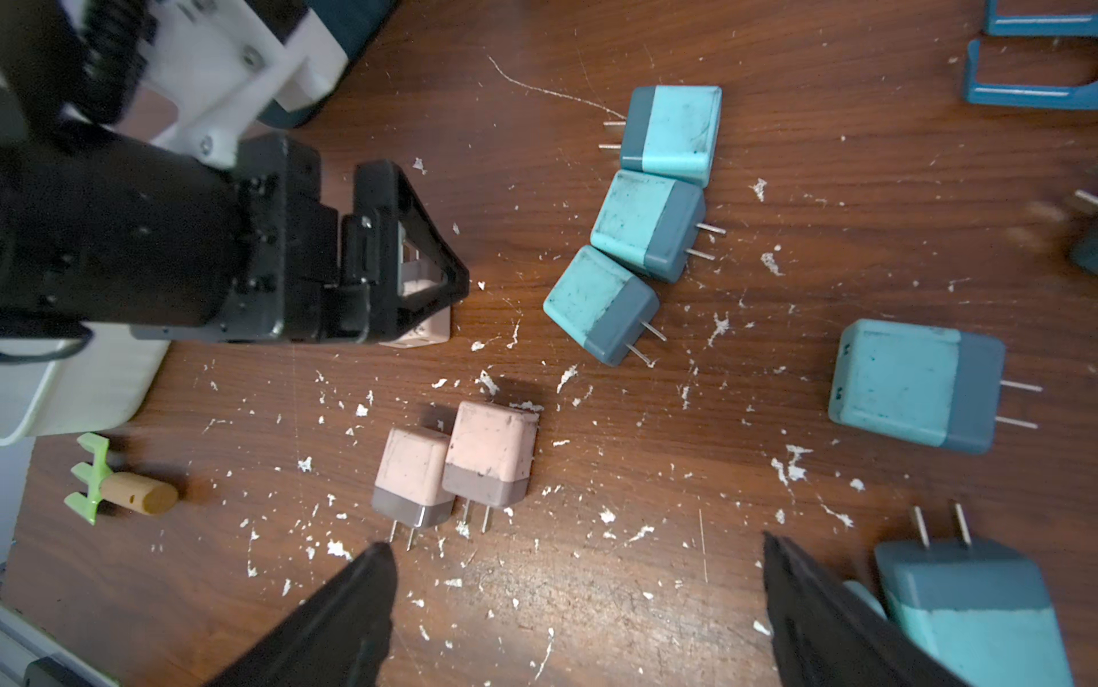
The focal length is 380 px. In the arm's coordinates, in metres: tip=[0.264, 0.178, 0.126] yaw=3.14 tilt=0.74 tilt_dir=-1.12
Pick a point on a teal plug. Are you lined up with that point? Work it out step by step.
Teal plug: at (669, 141)
Where the gripper would land if it went straight down: (645, 494)
Error right in the picture ≈ 0.023 m
Error up in the picture ≈ 0.160 m
Picture right, in the arm's axes = (cos(yaw), sin(yaw)) = (cos(3.14), sin(3.14)) = (-1.000, 0.002)
Picture up, in the arm's axes = (-sin(yaw), cos(yaw)) = (-0.002, -1.000)
Move = error right · picture right + error up · picture up = 0.023 · (-1.000, 0.002) + 0.160 · (-0.002, -1.000) = (-0.023, -0.160) m
Goal = tip + move = (0.264, 0.178) + (-0.023, -0.160) = (0.241, 0.018) m
Distance to move = √((-0.023)² + (-0.160)²) = 0.162 m
Lined up (within 0.02 m)? 0.162 ≥ 0.02, so no
